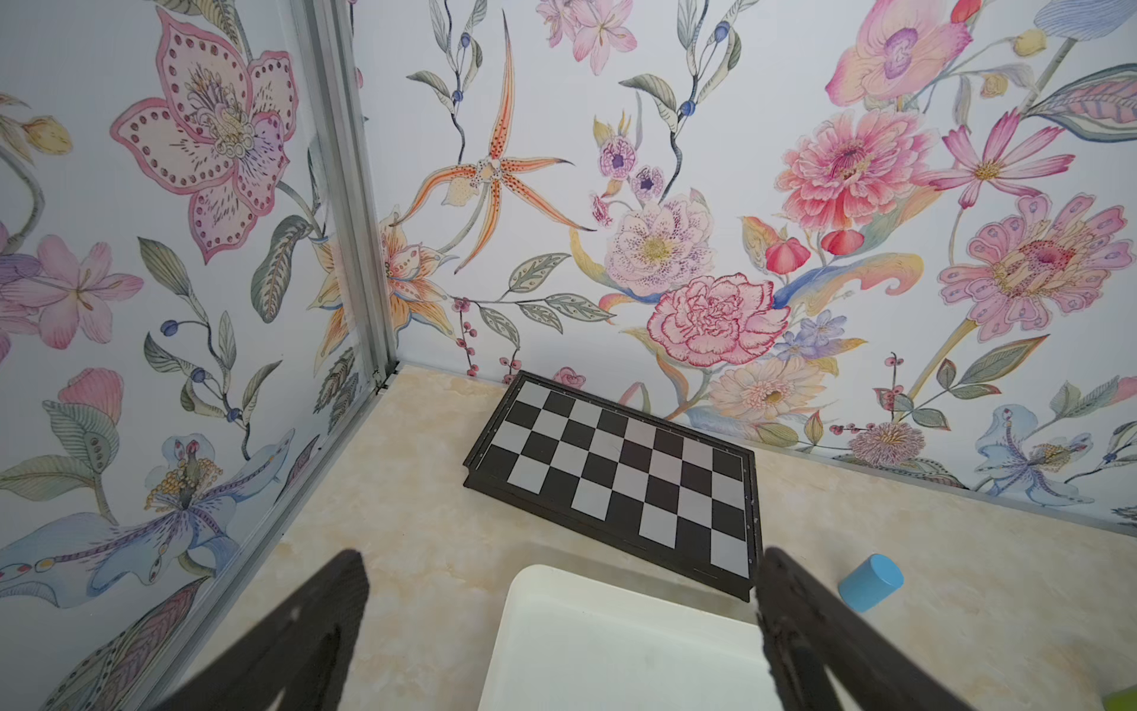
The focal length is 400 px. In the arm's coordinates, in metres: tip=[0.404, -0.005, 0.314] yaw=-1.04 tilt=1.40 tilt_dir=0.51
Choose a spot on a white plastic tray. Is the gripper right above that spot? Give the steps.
White plastic tray: pixel (616, 646)
Where the gripper would land: below the picture
Error right in the picture ≈ 0.089 m
Error up in the picture ≈ 0.087 m
Picture right, in the arm's axes = (cos(yaw), sin(yaw)) = (cos(-1.04), sin(-1.04)) = (0.506, -0.862)
Picture up, in the arm's axes = (-sin(yaw), cos(yaw)) = (0.862, 0.506)
Move = error right × picture right + error up × picture up = 0.089 × (0.506, -0.862) + 0.087 × (0.862, 0.506) = (0.120, -0.033) m
New position = tip + move = (0.404, -0.005) + (0.120, -0.033) = (0.524, -0.038) m
Length of the move = √(0.120² + (-0.033)²) = 0.124 m
Lined up (within 0.02 m)? 0.124 ≥ 0.02, so no
